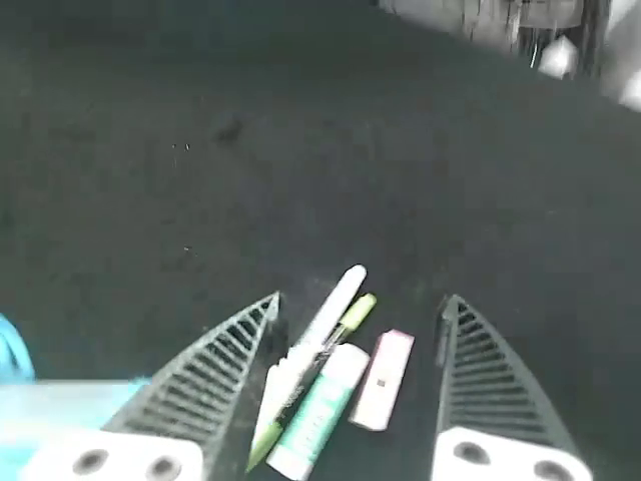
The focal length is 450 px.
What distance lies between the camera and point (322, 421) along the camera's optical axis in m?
0.275

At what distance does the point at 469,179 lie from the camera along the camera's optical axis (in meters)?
0.352

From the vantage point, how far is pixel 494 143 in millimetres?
365

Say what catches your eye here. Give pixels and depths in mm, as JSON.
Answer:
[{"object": "white pen", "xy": [333, 306], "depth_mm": 303}, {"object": "green highlighter", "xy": [357, 312], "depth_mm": 303}, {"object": "pink eraser", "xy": [384, 379], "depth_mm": 293}, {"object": "glue stick", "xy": [323, 408], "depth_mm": 277}]

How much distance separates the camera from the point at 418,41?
1.295 feet

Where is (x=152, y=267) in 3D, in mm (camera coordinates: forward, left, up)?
(305, 118, -18)

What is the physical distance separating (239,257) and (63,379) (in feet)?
0.424

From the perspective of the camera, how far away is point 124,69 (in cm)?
36.0

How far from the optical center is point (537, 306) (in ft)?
1.057

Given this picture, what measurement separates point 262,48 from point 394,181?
16.0 centimetres

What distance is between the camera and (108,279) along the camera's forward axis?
0.300 m

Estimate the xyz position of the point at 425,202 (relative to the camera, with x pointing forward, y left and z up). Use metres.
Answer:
(0.342, -0.074, 0.029)

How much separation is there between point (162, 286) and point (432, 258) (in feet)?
0.619

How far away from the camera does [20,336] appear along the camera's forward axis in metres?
0.282

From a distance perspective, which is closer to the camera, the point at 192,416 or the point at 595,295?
the point at 192,416

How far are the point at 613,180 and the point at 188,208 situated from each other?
0.331 metres

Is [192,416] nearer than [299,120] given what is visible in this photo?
Yes
